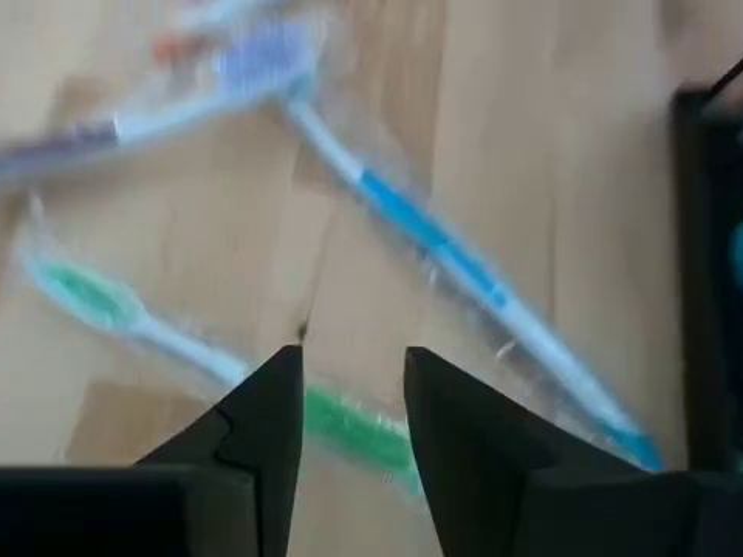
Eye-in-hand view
> What's the horizontal offset of the green toothbrush at [200, 364] from the tool tip in this view? Use a full sentence.
The off-center distance of the green toothbrush at [200, 364] from the gripper centerline is 4 centimeters to the left.
> Along the gripper's pointing direction, how far is the fingertip plane from the green toothbrush at [200, 364]? Use a full sentence.
The remaining forward travel before the fingers are even with the green toothbrush at [200, 364] is 3 centimeters.
